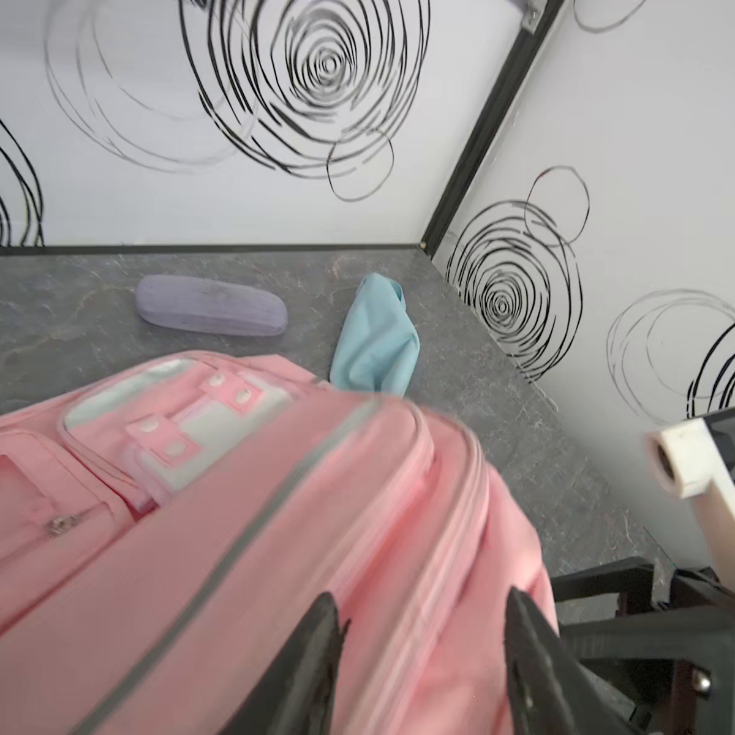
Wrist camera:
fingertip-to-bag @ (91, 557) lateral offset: left: 20.1cm
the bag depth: 25.0cm
